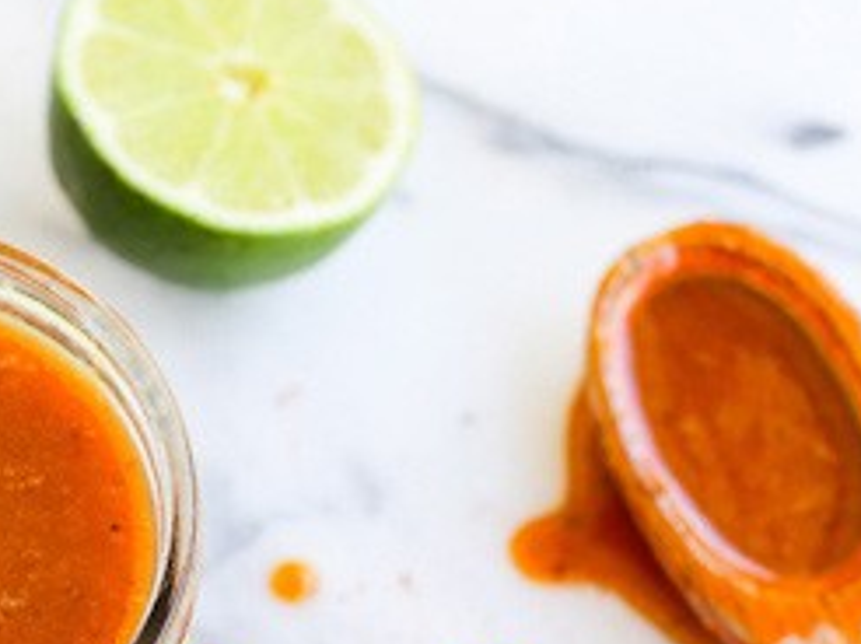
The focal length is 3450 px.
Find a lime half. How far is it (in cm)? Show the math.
Location: (225, 106)
Endpoints: (64, 22), (386, 190)
Span in the image = sqrt((386 - 64)**2 + (190 - 22)**2) = 363 px
Physical span ~ 5.6 cm
Distance = focal length * physical span / span in the image = 3450 * 5.6 / 363 = 53.2 cm
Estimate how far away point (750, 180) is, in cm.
56.0
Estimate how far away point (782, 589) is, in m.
0.522
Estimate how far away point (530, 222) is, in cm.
55.6
